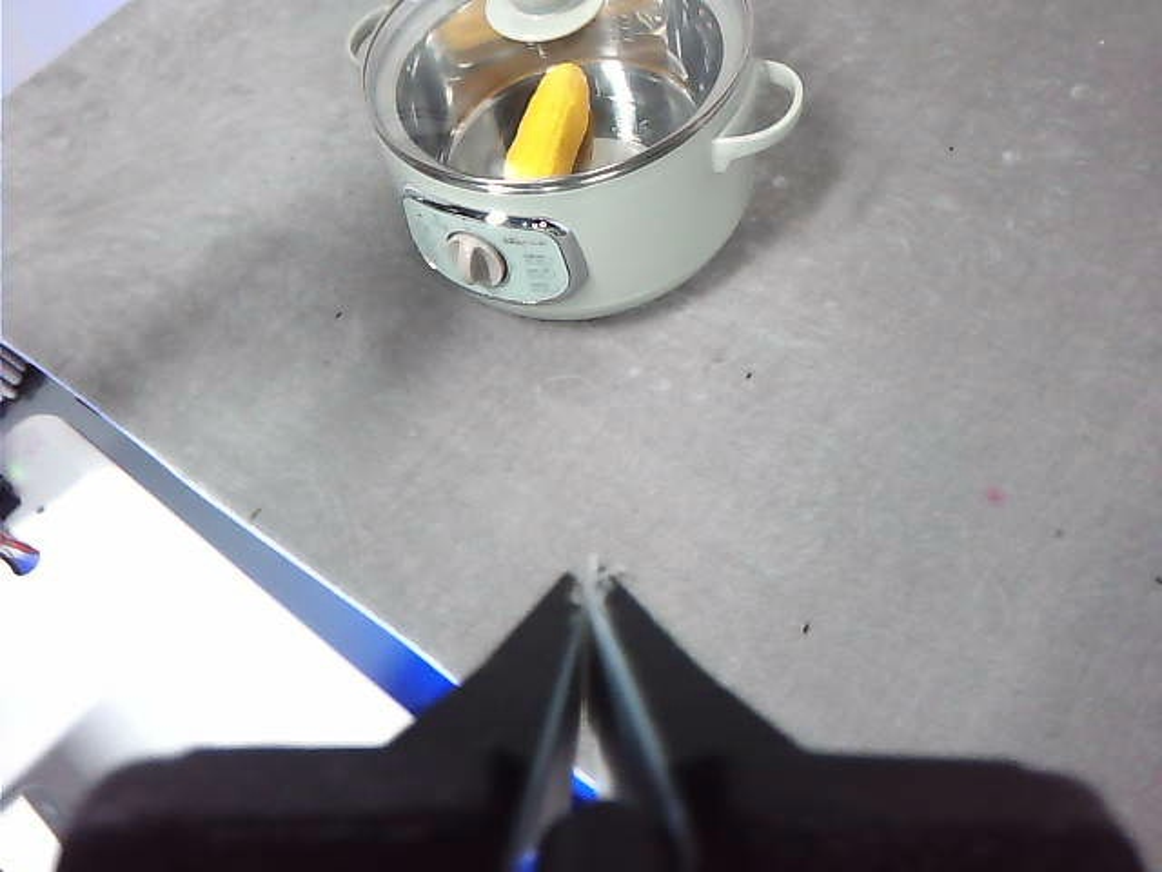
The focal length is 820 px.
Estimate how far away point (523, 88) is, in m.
0.59
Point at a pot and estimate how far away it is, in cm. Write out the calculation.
Location: (594, 240)
Endpoints: (387, 159), (754, 159)
Size in the image = 754 - 387 = 367 px
Physical size ≈ 21.9 cm
Distance from the camera = focal length × physical size / size in the image = 820 × 21.9 / 367 = 48.9 cm
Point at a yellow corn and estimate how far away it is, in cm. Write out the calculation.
Location: (551, 135)
Endpoints: (523, 114), (583, 135)
Size in the image = √((583 - 523)² + (135 - 114)²) = 64 px
Physical size ≈ 4.1 cm
Distance from the camera = focal length × physical size / size in the image = 820 × 4.1 / 64 = 52.5 cm
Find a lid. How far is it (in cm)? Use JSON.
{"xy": [449, 86], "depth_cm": 56.6}
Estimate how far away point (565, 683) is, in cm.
9.7
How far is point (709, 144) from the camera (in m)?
0.46
